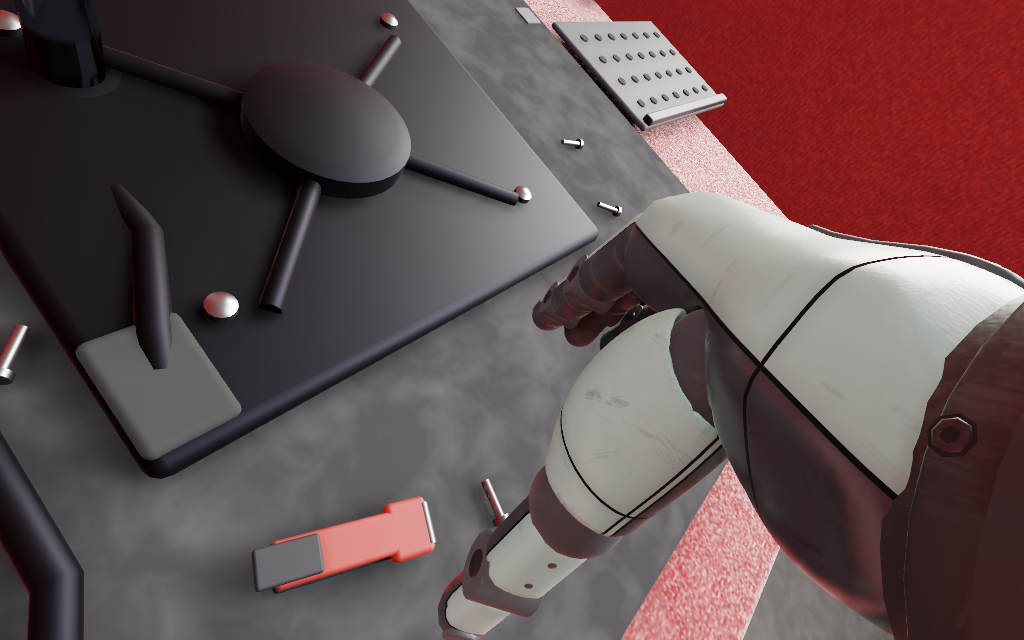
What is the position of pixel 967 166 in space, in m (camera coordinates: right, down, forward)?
(1.467, -0.494, 1.640)

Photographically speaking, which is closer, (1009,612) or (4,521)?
(1009,612)

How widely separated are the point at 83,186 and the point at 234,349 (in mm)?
146

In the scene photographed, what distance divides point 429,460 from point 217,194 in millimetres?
251

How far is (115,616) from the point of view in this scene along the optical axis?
258mm

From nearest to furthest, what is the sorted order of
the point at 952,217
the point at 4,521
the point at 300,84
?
the point at 4,521 < the point at 300,84 < the point at 952,217

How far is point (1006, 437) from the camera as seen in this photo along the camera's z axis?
41mm

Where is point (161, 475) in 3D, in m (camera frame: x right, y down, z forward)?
(-0.195, 0.087, 0.283)

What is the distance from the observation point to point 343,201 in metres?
0.430

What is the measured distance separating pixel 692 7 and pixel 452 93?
6.007ft

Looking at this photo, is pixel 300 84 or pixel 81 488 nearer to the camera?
pixel 81 488

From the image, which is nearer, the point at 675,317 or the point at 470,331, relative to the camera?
the point at 675,317

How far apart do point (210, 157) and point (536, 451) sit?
0.345 meters

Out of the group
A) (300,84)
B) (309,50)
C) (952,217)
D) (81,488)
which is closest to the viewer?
(81,488)

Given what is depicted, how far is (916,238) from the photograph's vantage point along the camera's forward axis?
1.798 meters

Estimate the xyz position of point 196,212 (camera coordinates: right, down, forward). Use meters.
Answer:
(-0.224, -0.076, 0.361)

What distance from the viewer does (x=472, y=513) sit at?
37.4 centimetres

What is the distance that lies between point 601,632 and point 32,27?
56.3 cm

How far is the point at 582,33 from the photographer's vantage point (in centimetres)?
87.1

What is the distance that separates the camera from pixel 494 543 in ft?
0.408

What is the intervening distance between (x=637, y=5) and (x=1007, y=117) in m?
1.308

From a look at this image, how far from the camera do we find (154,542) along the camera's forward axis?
27.9 cm

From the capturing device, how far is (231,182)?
1.269ft
